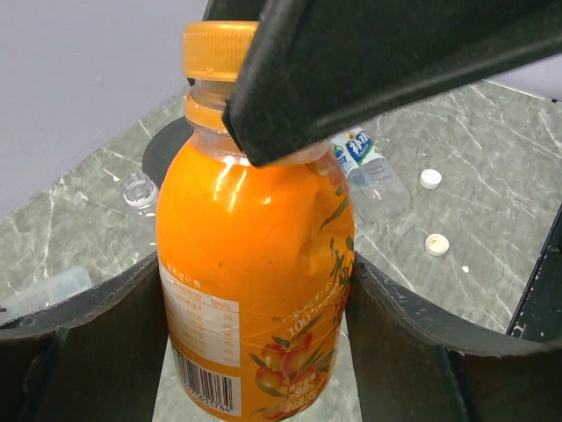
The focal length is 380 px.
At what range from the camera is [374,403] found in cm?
10.2

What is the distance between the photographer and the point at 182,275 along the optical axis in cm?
10.2

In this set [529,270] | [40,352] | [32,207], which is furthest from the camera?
[32,207]

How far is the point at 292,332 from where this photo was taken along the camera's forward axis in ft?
0.349

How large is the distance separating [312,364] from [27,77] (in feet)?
2.088

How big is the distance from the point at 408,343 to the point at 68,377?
0.215 feet

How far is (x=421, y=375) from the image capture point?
0.070 metres

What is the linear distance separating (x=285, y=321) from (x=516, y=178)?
630 millimetres

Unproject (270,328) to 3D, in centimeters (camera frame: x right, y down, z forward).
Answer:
(-0.3, 3.2, 10.4)

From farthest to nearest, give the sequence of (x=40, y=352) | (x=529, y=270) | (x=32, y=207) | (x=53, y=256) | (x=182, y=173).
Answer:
(x=32, y=207) > (x=53, y=256) > (x=529, y=270) > (x=182, y=173) > (x=40, y=352)

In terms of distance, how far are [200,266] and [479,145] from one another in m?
0.672

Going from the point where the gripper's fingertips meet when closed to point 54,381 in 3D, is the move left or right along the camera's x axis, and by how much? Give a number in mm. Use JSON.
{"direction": "left", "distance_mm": 32}

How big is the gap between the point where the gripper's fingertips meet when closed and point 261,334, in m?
0.048

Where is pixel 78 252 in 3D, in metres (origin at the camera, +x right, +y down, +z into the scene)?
(-0.304, 0.063, 0.563)

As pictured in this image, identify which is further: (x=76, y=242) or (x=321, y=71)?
(x=76, y=242)

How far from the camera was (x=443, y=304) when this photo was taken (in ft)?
1.593

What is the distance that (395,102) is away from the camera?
6.4 cm

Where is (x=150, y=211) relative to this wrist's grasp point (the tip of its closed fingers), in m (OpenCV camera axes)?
(-0.122, -0.018, 0.225)

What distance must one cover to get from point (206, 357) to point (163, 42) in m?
0.735

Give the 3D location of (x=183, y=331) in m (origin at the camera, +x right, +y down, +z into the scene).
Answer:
(-0.030, 0.036, 0.114)

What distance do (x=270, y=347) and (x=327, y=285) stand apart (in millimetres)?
24

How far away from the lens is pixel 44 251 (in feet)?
1.864

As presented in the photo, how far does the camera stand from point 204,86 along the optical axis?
90mm

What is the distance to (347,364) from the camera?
447 millimetres

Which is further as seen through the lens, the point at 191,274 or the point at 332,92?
the point at 191,274

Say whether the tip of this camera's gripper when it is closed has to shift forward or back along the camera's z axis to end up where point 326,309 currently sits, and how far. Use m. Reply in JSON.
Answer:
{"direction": "back", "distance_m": 0.038}

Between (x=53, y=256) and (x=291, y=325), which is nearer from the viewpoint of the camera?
(x=291, y=325)
